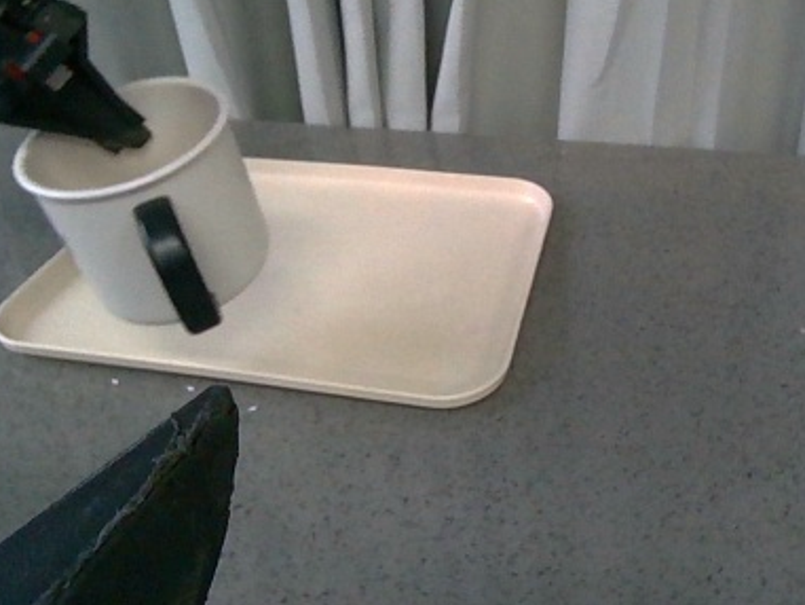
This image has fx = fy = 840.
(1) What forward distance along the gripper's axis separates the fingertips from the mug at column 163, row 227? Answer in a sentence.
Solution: Only counting the approach direction, the mug at column 163, row 227 is forward of the fingertip plane by 245 mm.
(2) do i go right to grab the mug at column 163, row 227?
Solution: nope
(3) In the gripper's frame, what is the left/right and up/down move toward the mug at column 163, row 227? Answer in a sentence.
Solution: In the end effector's frame, pointing the fingers straight at the mug at column 163, row 227 calls for a shift of 166 mm to the left and 117 mm down.
